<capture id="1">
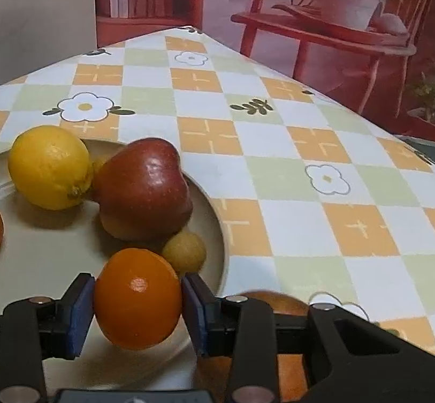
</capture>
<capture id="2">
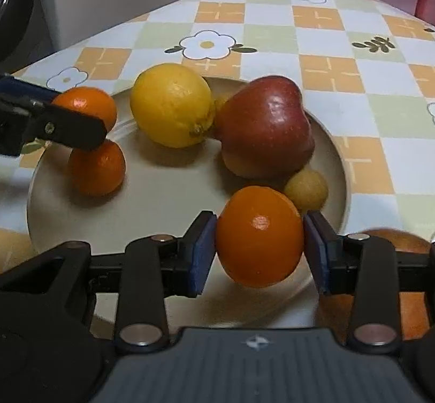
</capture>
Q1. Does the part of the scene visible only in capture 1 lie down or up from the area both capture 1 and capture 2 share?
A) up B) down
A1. A

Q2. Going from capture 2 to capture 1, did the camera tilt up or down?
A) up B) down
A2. A

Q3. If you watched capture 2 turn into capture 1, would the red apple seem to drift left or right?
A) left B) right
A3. A

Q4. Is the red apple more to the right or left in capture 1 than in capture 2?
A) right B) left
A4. B

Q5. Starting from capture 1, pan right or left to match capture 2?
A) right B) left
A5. B

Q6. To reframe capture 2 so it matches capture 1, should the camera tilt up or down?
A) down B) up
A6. B

